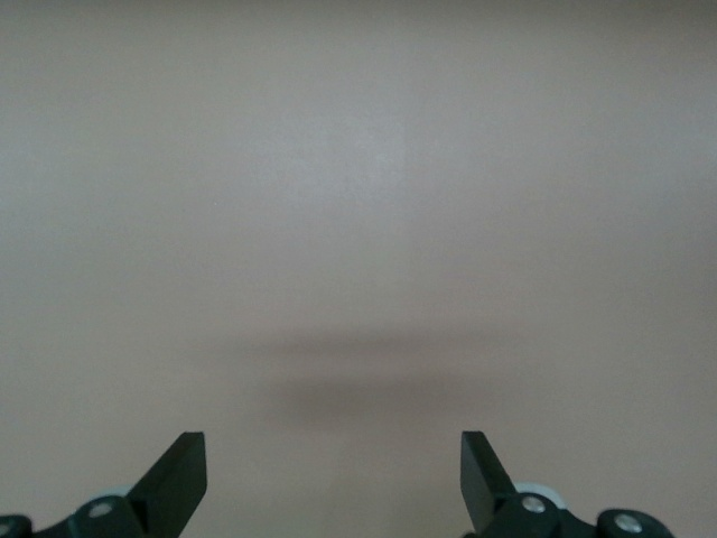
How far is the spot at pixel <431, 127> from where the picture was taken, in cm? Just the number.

60

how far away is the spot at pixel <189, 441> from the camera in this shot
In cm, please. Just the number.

14

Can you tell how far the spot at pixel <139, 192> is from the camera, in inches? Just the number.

24

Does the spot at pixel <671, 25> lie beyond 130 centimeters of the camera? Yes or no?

No

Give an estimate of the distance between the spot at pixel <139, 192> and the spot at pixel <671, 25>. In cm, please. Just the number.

77

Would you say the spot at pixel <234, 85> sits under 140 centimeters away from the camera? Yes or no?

Yes

